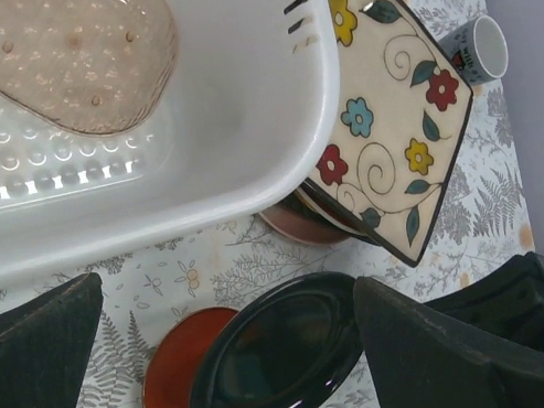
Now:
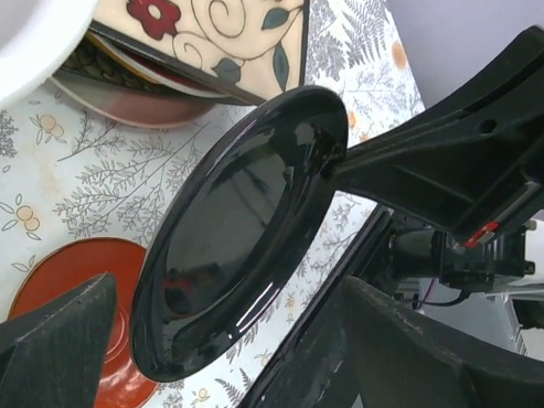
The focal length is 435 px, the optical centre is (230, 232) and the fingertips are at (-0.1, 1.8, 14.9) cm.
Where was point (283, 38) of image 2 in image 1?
[420, 203]
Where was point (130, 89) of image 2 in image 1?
[291, 209]
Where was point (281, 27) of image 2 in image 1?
[421, 194]
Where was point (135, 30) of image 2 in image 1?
[315, 175]
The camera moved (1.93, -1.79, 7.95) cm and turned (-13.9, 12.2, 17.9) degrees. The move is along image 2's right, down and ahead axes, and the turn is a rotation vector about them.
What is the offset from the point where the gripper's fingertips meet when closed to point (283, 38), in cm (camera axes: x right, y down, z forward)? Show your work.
In image 1: (420, 203)
Lens distortion: small, but the point shifts too little to triangulate reliably
Depth by eye ~ 31.9 cm
Right of the camera ~ 3.9 cm
Down from the camera ~ -14.4 cm
From the fingertips = (right, down, depth) - fingertips = (3.9, -14.4, 31.9) - (-0.1, 1.8, 14.9) = (4.0, -16.2, 17.0) cm
Would the fingertips close on that exact spot? no
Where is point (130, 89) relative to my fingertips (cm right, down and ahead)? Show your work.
In image 1: (291, 209)
Lens distortion: small
Without the rotation = (291, 209) rotated by (13.9, -12.2, -17.9) degrees = (172, 97)
Parallax in x = 172 - 130 = 42 px
Pixels from centre = 172 - 230 = -58 px
Depth = (focal length * move right - pixels from centre * move ahead) / parallax = (435 * 1.93 - (-58) * 7.95) / 42 = (839.55 - (-461.1)) / 42 = 1300.65 / 42 = 31.0 cm
Right of the camera = (x - centre x) * depth / focal length = (130 - 230) * 31.0 / 435 = -7.1 cm
Down from the camera = (y - centre y) * depth / focal length = (89 - 232) * 31.0 / 435 = -10.2 cm
From the fingertips = (right, down, depth) - fingertips = (-7.1, -10.2, 31.0) - (-0.1, 1.8, 14.9) = (-7.0, -12.0, 16.1) cm
Would the fingertips close on that exact spot? no
